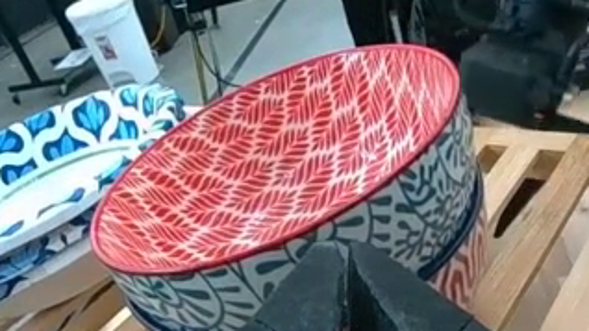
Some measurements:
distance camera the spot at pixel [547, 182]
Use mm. 269 mm
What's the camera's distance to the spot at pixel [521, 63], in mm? 358 mm
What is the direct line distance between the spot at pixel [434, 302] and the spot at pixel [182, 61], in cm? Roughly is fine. 371 cm
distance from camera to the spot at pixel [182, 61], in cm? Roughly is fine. 367 cm
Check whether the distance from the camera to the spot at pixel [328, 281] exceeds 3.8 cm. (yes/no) yes
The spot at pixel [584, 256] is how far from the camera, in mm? 224 mm
